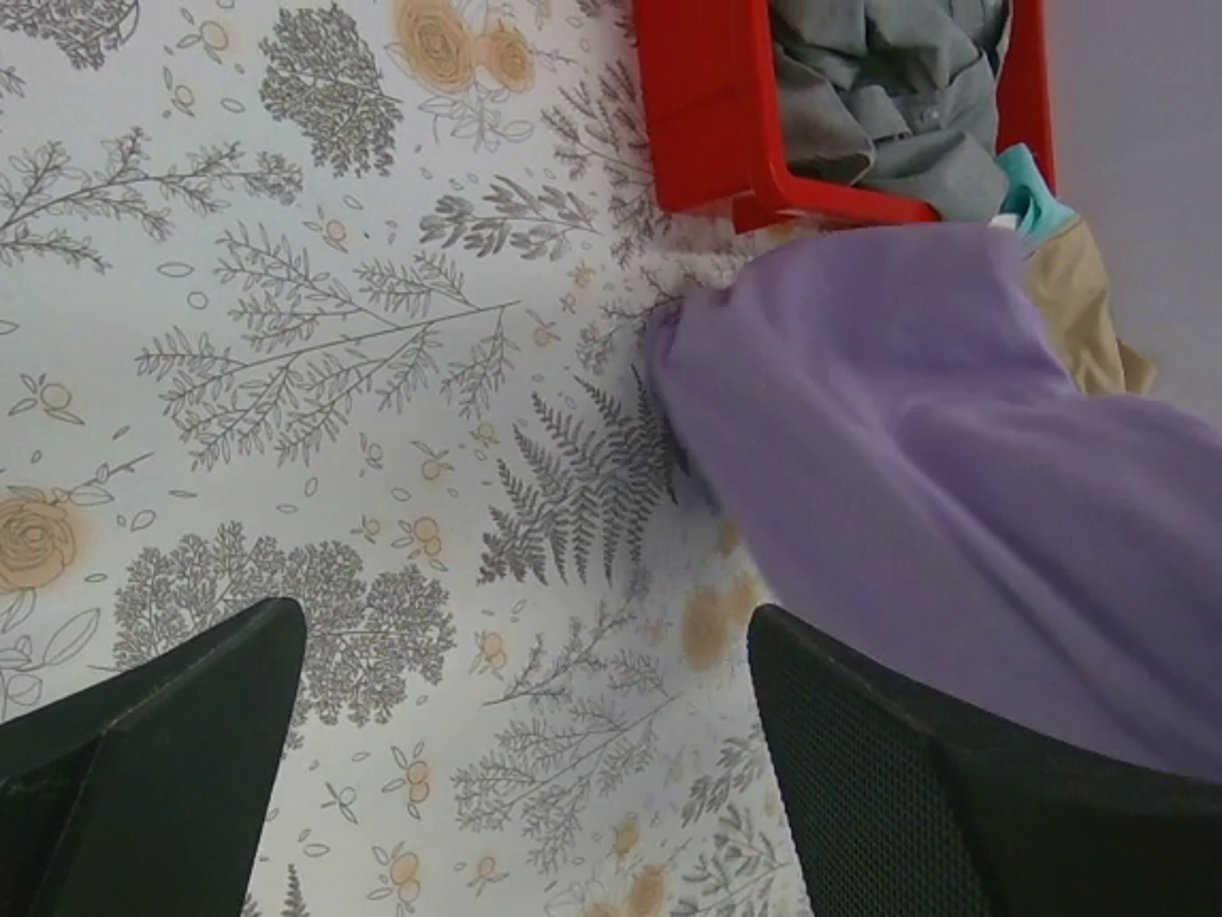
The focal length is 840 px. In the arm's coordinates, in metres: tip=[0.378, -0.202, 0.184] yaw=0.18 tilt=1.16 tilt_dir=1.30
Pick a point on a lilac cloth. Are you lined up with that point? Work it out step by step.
Lilac cloth: at (1009, 534)
Where the gripper would land, going straight down: (167, 608)
Offset right in the picture ≈ 0.235 m
Offset up in the picture ≈ 0.027 m
Picture right, in the arm's axes = (cos(yaw), sin(yaw)) = (cos(0.18), sin(0.18)) = (0.984, 0.179)
Picture up, in the arm's axes = (-sin(yaw), cos(yaw)) = (-0.179, 0.984)
Move = offset right × picture right + offset up × picture up = 0.235 × (0.984, 0.179) + 0.027 × (-0.179, 0.984) = (0.226, 0.069) m
Target = tip + move = (0.378, -0.202) + (0.226, 0.069) = (0.604, -0.133) m
Distance to move = √(0.226² + 0.069²) = 0.236 m
Lined up (within 0.02 m)? 0.236 ≥ 0.02, so no
